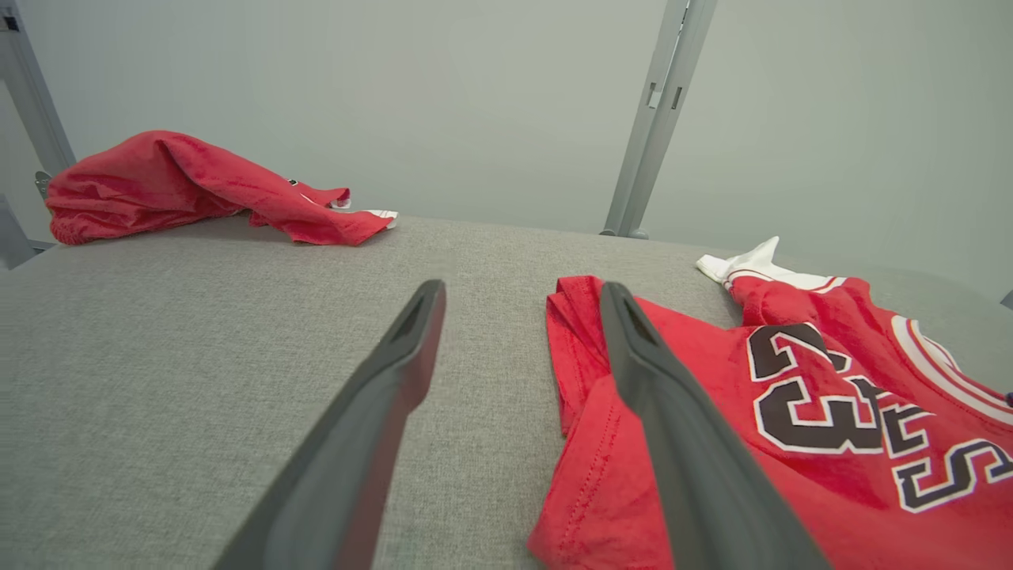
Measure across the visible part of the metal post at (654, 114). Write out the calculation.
Physical span ≈ 7.4 cm
Edge pixels: (637, 109), (677, 121)
Span in the image = sqrt((677 - 637)^2 + (121 - 109)^2) = 42 px
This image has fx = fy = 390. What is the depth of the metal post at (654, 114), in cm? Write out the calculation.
Depth = focal length * physical span / span in the image = 390 * 7.4 / 42 = 68.7 cm
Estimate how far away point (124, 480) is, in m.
0.160
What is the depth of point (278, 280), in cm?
28.4
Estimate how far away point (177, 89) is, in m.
0.591
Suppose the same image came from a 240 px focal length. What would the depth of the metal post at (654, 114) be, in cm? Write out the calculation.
Depth = focal length * physical span / span in the image = 240 * 7.4 / 42 = 42.3 cm
